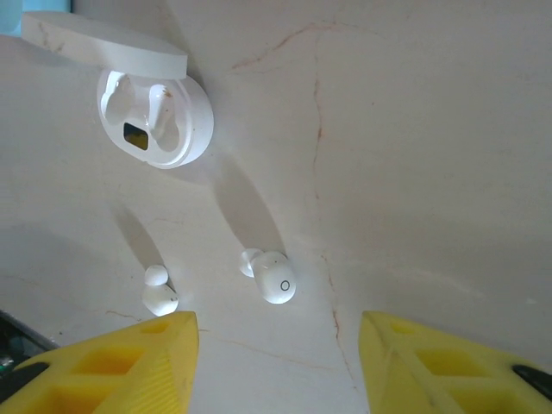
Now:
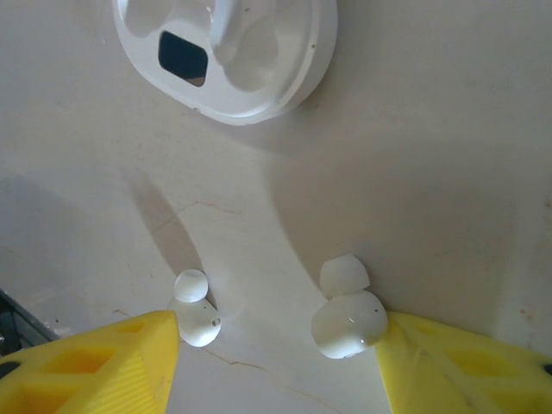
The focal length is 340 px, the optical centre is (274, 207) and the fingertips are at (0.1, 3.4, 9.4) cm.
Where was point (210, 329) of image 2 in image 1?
[170, 303]
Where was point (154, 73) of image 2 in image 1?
[122, 144]
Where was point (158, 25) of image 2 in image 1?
[122, 119]
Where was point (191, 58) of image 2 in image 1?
[140, 136]
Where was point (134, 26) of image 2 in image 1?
[110, 119]
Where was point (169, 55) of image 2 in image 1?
[129, 135]
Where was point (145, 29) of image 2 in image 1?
[116, 121]
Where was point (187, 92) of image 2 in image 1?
[140, 153]
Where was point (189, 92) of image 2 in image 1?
[140, 153]
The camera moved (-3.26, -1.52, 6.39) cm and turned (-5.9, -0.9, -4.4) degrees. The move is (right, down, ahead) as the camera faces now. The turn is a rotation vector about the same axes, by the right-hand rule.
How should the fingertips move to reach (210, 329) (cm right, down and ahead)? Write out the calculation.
Match in image 1: (170, 303)
Lens distortion: small
Without the rotation = (170, 303) rotated by (5.9, 0.9, 4.4) degrees = (172, 258)
Disparity in y = 258 - 329 = -71 px
Pixels from centre = 258 - 207 = 51 px
Depth = (focal length * move down - pixels from centre * move ahead) / disparity = (340 * (-1.52) - 51 * 6.39) / (-71) = (-516.8 - 325.89) / (-71) = -842.69 / (-71) = 11.9 cm
Right of the camera = (x - centre x) * depth / focal length = (210 - 274) * 11.9 / 340 = -2.2 cm
Down from the camera = (y - centre y) * depth / focal length = (329 - 207) * 11.9 / 340 = 4.3 cm
From the fingertips = (right, down, depth) - fingertips = (-2.2, 4.3, 11.9) - (0.1, 3.4, 9.4) = (-2.3, 0.9, 2.5) cm
Between the fingers? no
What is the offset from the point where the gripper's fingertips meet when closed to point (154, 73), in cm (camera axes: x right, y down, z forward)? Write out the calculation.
Match in image 1: (122, 144)
Lens distortion: small
Without the rotation = (122, 144) rotated by (5.9, 0.9, 4.4) degrees = (131, 96)
Disparity in x = 131 - 154 = -23 px
Pixels from centre = 131 - 274 = -143 px
Depth = (focal length * move right - pixels from centre * move ahead) / disparity = (340 * (-3.26) - (-143) * 6.39) / (-23) = (-1108.4 - (-913.77)) / (-23) = -194.63 / (-23) = 8.5 cm
Right of the camera = (x - centre x) * depth / focal length = (154 - 274) * 8.5 / 340 = -3.0 cm
Down from the camera = (y - centre y) * depth / focal length = (73 - 207) * 8.5 / 340 = -3.4 cm
From the fingertips = (right, down, depth) - fingertips = (-3.0, -3.4, 8.5) - (0.1, 3.4, 9.4) = (-3.1, -6.8, -0.9) cm
Between the fingers? no
